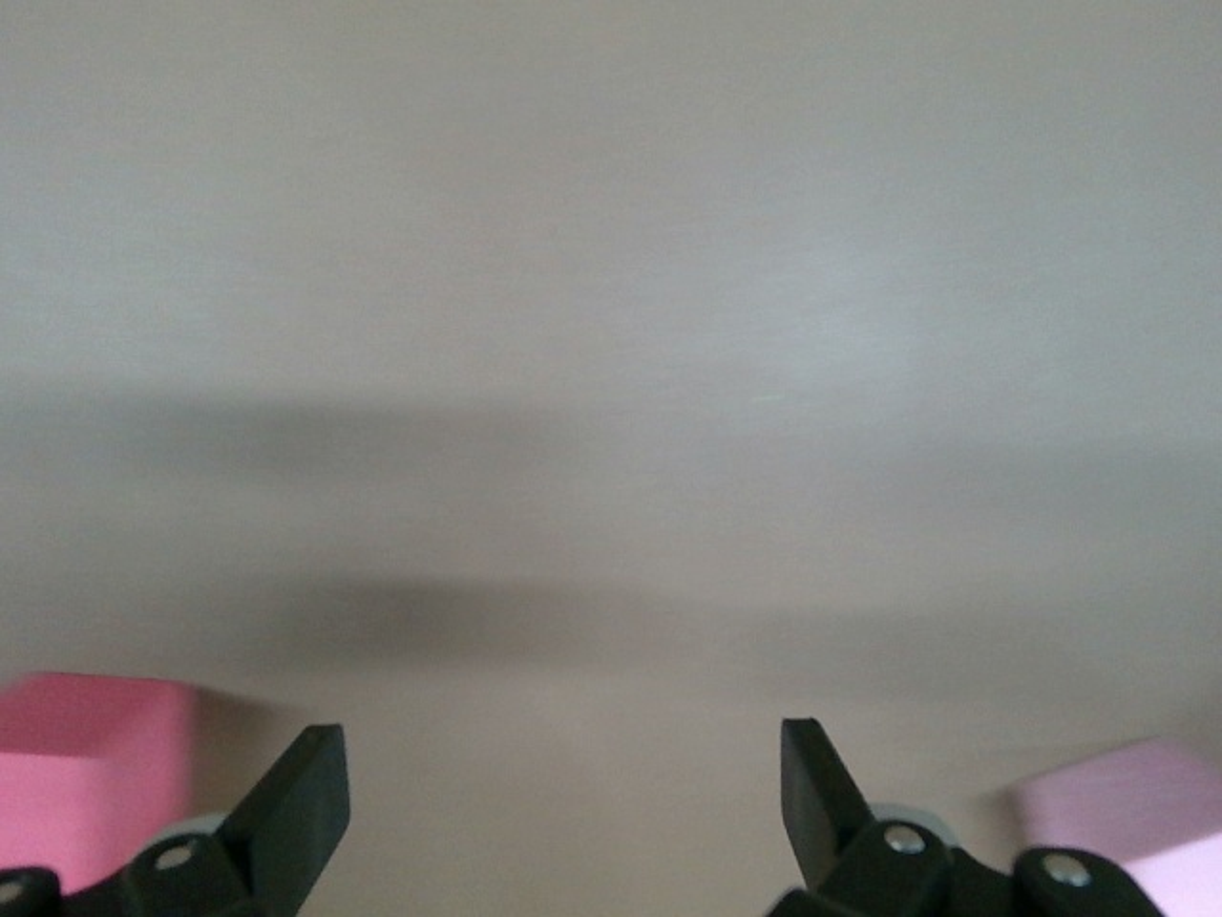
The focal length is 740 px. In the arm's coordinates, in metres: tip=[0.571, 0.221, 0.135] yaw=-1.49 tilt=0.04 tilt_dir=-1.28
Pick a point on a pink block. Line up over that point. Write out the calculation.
Pink block: pixel (96, 746)
Going straight down, the gripper lands at: (572, 571)
Offset right in the picture ≈ -0.160 m
Offset up in the picture ≈ -0.043 m
Picture right, in the arm's axes = (cos(yaw), sin(yaw)) = (cos(-1.49), sin(-1.49)) = (0.081, -0.997)
Picture up, in the arm's axes = (-sin(yaw), cos(yaw)) = (0.997, 0.081)
Move = offset right · picture right + offset up · picture up = -0.160 · (0.081, -0.997) + (-0.043) · (0.997, 0.081) = (-0.056, 0.156) m
New position = tip + move = (0.571, 0.221) + (-0.056, 0.156) = (0.515, 0.377) m
Distance to move = √((-0.056)² + 0.156²) = 0.166 m
Lined up before the move (within 0.02 m)? 0.166 ≥ 0.02, so no
